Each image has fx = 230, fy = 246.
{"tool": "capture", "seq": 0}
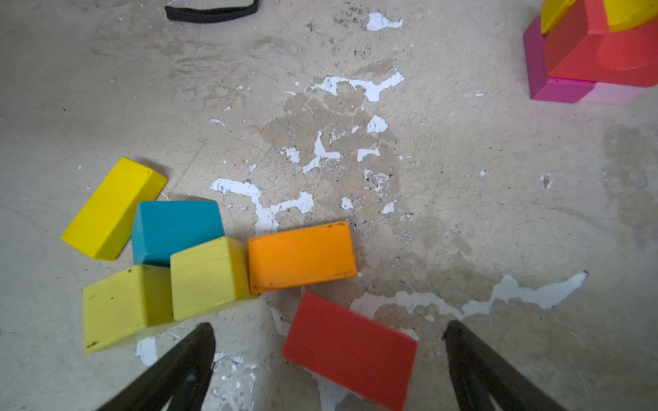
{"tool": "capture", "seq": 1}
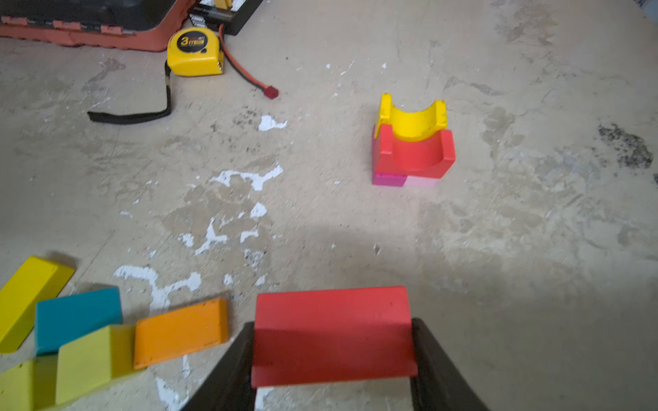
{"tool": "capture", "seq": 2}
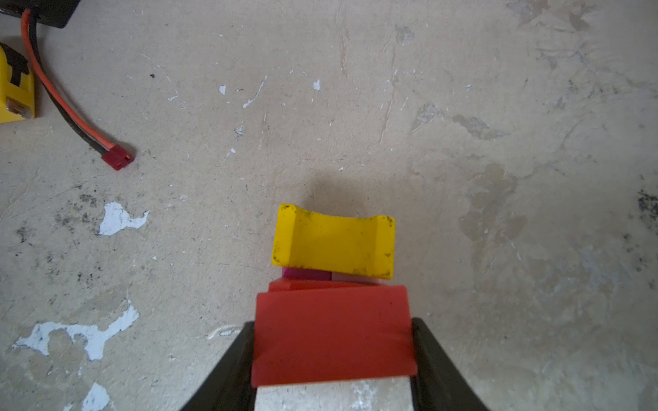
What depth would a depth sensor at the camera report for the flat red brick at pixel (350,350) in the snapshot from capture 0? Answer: Looks like 10.9cm.
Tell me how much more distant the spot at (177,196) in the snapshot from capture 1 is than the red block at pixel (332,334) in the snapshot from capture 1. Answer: Looks like 13.2cm.
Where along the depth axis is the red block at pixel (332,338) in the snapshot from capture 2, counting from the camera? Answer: Maybe 7.9cm.
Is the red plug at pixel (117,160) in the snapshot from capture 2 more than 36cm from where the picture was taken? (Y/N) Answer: N.
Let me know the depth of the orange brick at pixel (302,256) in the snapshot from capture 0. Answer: 12.4cm or so.
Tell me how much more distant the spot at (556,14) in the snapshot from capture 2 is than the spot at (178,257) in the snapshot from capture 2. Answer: The spot at (556,14) in the snapshot from capture 2 is 5.2cm farther back.
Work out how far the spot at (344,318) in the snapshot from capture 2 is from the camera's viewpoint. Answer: 8.0cm, roughly.
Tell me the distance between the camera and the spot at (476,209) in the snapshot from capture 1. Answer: The camera is 21.5cm from the spot at (476,209) in the snapshot from capture 1.
